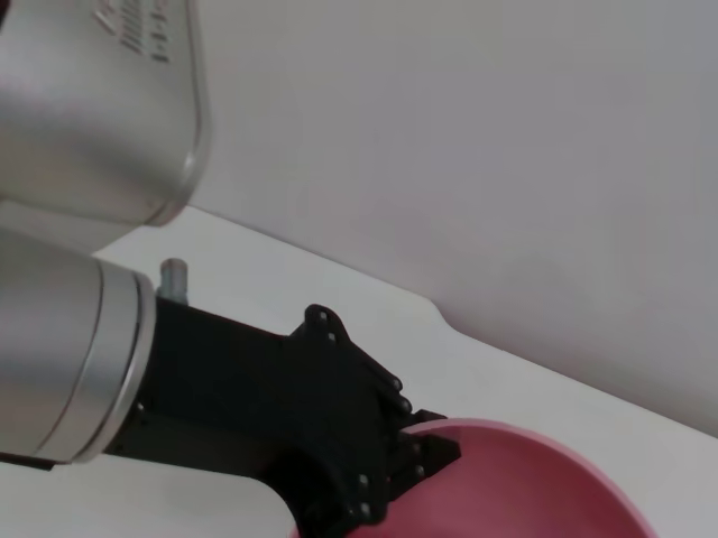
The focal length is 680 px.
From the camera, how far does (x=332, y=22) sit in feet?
1.673

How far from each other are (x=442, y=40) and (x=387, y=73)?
0.190 feet

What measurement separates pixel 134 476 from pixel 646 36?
1.505ft

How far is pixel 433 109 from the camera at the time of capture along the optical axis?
50.3 cm

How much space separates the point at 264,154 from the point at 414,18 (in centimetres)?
23.6

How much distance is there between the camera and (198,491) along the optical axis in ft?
1.652

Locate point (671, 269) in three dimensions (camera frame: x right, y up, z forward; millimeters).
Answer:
(206, 1, 464)

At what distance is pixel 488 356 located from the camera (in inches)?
22.78

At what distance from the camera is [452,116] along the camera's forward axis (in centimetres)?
49.6

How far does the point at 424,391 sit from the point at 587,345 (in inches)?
5.41

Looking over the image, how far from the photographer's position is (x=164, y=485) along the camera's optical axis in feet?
1.669

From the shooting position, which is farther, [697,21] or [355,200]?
[355,200]

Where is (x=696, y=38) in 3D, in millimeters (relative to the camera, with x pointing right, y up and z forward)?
(177, 125, 368)

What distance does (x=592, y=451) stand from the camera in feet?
1.628

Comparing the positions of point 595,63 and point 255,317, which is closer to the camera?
point 595,63

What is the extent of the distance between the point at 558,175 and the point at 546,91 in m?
0.062

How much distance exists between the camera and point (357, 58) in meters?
0.517

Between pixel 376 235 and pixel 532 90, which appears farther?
pixel 376 235

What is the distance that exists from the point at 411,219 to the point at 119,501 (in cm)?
31.8

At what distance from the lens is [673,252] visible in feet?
1.492

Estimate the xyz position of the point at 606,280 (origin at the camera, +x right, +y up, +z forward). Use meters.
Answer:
(0.177, -0.008, 0.503)
